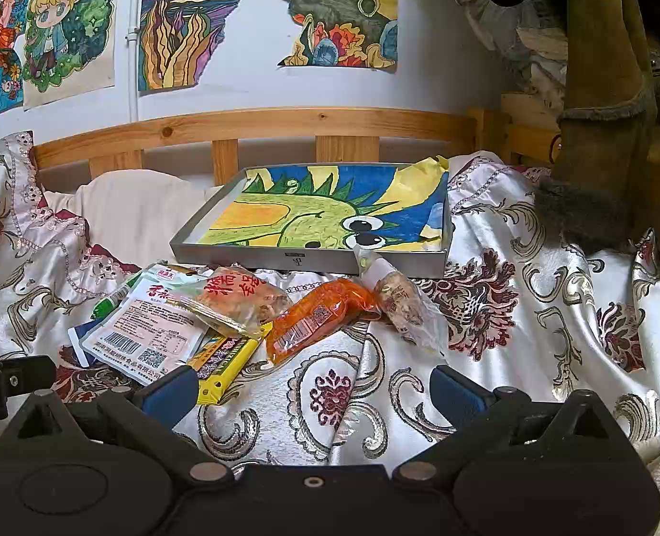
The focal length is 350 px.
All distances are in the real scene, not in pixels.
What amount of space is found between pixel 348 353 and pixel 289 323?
7.5 cm

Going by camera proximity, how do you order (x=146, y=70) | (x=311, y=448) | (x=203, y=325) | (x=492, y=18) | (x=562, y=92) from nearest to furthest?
(x=311, y=448), (x=203, y=325), (x=562, y=92), (x=492, y=18), (x=146, y=70)

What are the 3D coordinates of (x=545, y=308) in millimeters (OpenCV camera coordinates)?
(212, 38, 304)

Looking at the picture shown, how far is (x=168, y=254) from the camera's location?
489 mm

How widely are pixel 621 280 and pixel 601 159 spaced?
12.6cm

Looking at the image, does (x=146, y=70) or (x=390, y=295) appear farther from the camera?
(x=146, y=70)

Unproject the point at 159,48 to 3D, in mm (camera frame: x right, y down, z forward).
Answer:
(-334, -444, 556)

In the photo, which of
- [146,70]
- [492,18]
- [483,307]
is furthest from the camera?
[146,70]

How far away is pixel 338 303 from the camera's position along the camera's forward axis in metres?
0.30

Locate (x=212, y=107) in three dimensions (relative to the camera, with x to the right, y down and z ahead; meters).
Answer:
(-0.228, -0.320, 0.631)

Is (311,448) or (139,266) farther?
(139,266)

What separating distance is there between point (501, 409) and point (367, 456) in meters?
0.14

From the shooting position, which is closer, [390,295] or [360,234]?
[390,295]

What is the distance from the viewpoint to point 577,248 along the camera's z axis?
31.1 centimetres

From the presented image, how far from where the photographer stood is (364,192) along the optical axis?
561 mm

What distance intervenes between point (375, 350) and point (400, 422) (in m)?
0.06

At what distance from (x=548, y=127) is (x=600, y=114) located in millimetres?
288

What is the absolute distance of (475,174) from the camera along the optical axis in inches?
19.24

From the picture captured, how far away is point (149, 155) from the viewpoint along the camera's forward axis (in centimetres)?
59.8

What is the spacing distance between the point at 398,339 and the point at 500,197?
28.9cm

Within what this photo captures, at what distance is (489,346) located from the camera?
255mm

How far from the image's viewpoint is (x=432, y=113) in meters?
0.63

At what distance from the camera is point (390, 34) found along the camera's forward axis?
2.005 ft
